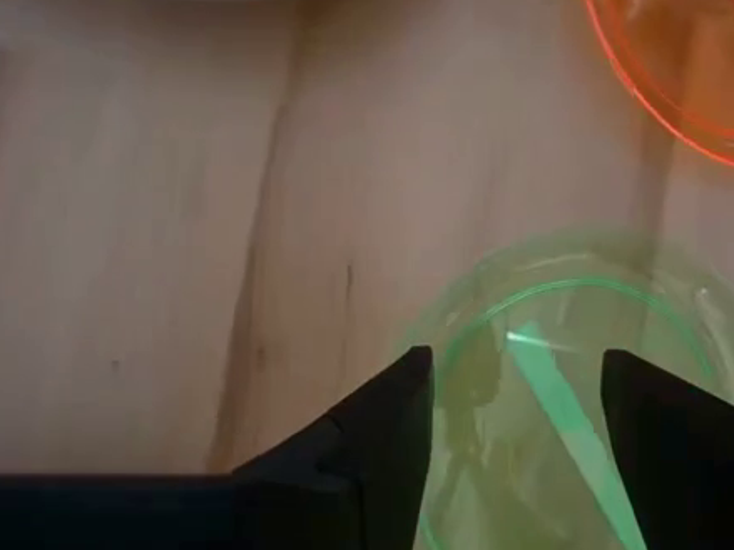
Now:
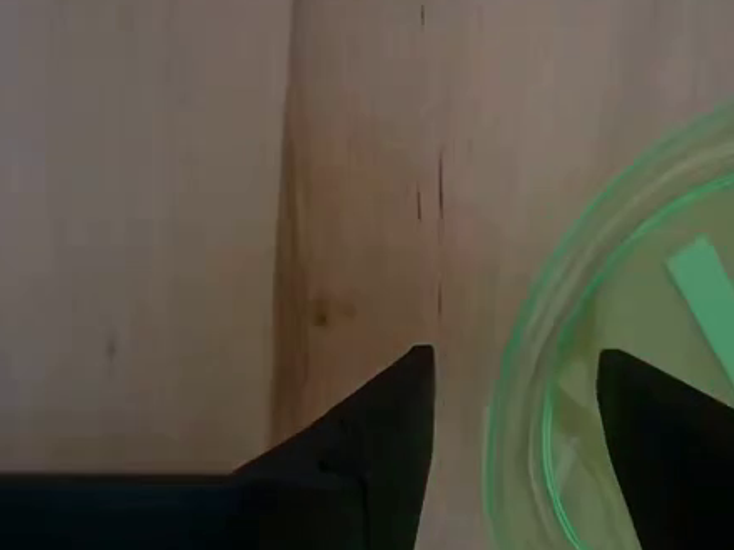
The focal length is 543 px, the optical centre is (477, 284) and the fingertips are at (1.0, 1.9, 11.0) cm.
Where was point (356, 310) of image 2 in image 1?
[287, 347]
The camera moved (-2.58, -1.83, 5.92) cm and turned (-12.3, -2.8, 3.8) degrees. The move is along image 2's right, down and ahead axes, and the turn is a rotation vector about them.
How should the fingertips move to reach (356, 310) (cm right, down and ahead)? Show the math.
Match in image 1: (287, 347)
Lens distortion: small
With the camera's turn undone = (287, 347) rotated by (12.3, 2.8, -3.8) degrees = (318, 241)
Disparity in y = 241 - 310 = -69 px
Pixels from centre = 241 - 284 = -43 px
Depth = (focal length × move down - pixels from centre × move ahead) / disparity = (543 × (-1.83) - (-43) × 5.92) / (-69) = (-993.69 - (-254.56)) / (-69) = -739.13 / (-69) = 10.7 cm
Right of the camera = (x - centre x) × depth / focal length = (356 - 477) × 10.7 / 543 = -2.4 cm
Down from the camera = (y - centre y) × depth / focal length = (310 - 284) × 10.7 / 543 = 0.5 cm
Offset = (right, down, depth) - fingertips = (-2.4, 0.5, 10.7) - (1.0, 1.9, 11.0) = (-3.4, -1.4, -0.3) cm
Would the fingertips close on that exact spot? maybe
